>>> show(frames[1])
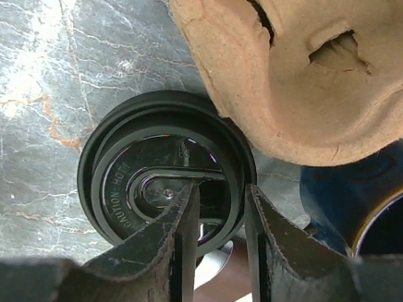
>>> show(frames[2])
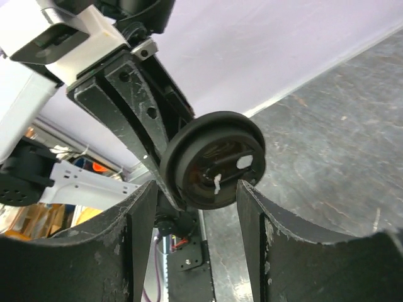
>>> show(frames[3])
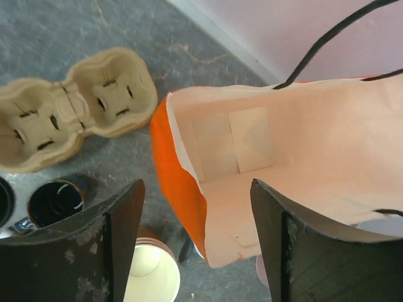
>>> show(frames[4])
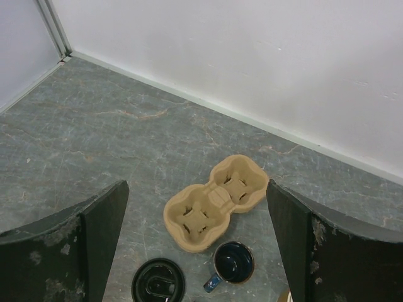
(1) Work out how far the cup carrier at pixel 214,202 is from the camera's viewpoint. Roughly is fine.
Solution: Roughly 0.45 meters.
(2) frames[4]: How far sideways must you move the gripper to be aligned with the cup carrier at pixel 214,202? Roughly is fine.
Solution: 0.03 meters right.
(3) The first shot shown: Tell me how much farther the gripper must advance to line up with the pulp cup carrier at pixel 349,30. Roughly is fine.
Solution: 0.05 meters.
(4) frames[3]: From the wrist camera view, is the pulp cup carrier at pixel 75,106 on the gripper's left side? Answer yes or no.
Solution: Yes.
